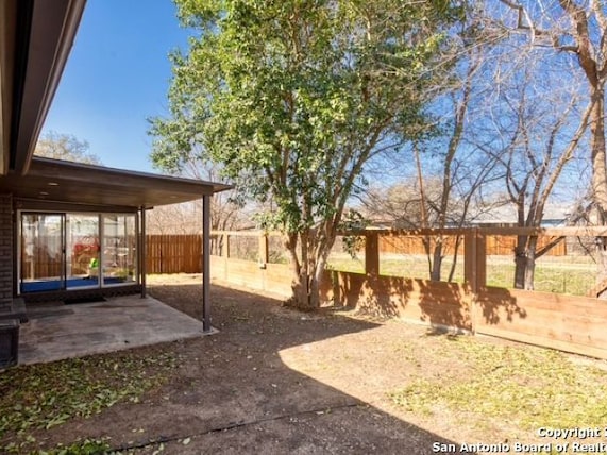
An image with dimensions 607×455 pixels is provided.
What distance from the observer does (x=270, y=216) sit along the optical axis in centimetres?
683

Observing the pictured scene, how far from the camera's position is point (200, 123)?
864 centimetres

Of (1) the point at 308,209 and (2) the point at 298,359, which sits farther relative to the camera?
(1) the point at 308,209

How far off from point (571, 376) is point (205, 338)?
4.66 m

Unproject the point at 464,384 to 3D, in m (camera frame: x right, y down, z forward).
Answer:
(1.70, 1.66, 4.02)

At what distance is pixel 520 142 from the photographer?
6134mm

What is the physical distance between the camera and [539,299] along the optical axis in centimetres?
522

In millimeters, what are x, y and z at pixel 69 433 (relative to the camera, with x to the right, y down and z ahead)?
(-1845, 1622, 2946)

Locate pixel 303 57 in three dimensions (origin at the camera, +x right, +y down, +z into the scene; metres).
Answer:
(0.00, -2.93, 6.51)

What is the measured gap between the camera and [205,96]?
8.28 meters

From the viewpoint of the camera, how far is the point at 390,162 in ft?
25.6

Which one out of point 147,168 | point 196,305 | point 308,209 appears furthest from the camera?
point 147,168

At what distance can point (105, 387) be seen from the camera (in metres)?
3.83

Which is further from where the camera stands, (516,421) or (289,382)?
(289,382)

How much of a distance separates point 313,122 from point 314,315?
11.9ft

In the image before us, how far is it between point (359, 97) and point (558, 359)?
4663 mm

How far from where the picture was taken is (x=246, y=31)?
598 centimetres

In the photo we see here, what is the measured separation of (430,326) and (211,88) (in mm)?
6105

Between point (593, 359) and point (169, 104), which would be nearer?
point (593, 359)

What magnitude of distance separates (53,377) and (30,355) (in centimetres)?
95

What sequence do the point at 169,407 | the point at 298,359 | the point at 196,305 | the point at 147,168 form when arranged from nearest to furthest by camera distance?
the point at 169,407 → the point at 298,359 → the point at 196,305 → the point at 147,168

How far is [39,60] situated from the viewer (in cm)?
145

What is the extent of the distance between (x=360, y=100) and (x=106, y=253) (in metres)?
7.05
